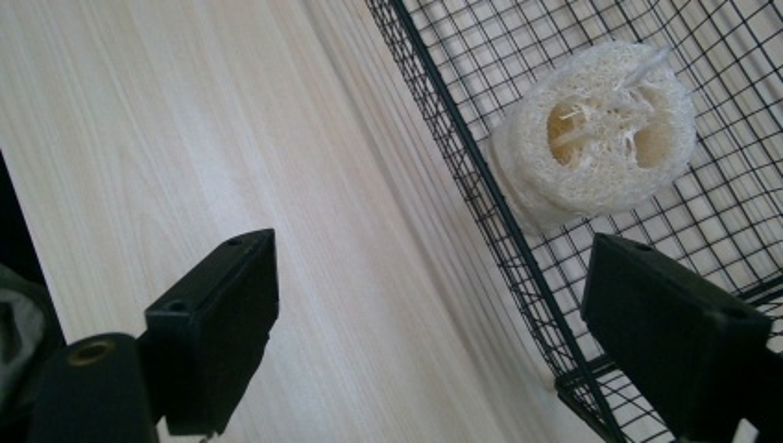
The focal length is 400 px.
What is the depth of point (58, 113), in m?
0.251
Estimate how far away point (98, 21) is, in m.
0.258
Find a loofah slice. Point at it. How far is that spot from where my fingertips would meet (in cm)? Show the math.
Where the fingertips would meet: pixel (422, 244), depth ≈ 11.2 cm
Loofah slice: pixel (595, 139), depth ≈ 14.6 cm
Ahead = object depth - fingertip depth = 14.6 - 11.2 = 3.4 cm
Right of the fingertips ≈ 6.6 cm
Down from the fingertips ≈ -3.7 cm
Total distance = √(ahead² + right² + down²) = √(3.4² + 6.6² + (-3.7)²) = 8.3 cm
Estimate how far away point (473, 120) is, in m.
0.230
